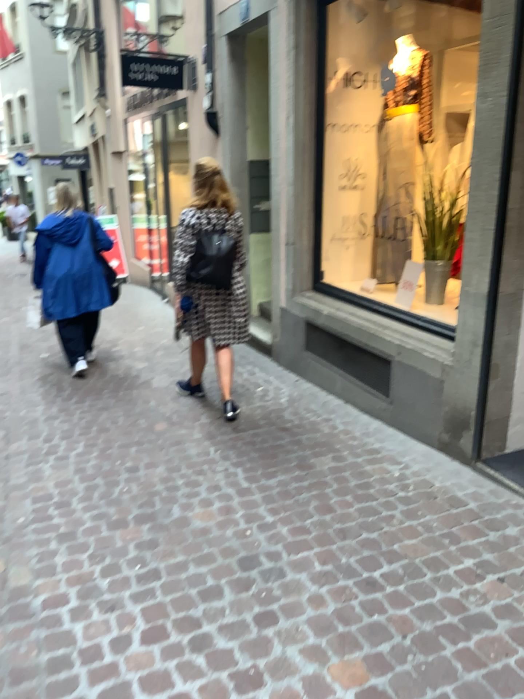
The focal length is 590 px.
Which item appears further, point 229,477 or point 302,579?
point 229,477

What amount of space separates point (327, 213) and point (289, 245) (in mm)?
461

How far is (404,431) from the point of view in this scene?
3.37m

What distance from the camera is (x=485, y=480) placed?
277cm

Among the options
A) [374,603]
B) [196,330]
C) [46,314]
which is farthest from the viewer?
[46,314]

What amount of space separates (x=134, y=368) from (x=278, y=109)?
2.36 meters

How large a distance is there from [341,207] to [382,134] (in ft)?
2.25

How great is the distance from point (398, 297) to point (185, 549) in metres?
2.32

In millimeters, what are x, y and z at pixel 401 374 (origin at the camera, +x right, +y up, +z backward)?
(795, -183, -3320)

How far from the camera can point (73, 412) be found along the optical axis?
4.01 metres

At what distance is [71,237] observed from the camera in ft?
15.5

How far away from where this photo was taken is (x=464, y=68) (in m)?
4.79

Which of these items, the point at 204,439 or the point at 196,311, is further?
the point at 196,311

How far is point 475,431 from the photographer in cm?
284

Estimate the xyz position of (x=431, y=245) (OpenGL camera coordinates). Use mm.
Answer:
(1098, 619, -3775)

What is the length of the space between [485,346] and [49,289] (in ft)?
11.4

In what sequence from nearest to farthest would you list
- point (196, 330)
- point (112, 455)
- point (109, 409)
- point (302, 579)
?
point (302, 579)
point (112, 455)
point (196, 330)
point (109, 409)

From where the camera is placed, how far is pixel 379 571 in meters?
2.16

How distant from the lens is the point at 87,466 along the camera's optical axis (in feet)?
10.4

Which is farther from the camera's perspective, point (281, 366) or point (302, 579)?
point (281, 366)

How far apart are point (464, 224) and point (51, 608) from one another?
238cm

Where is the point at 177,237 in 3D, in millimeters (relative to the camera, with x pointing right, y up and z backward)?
(-512, 640, -3594)

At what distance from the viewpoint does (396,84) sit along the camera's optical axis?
384cm
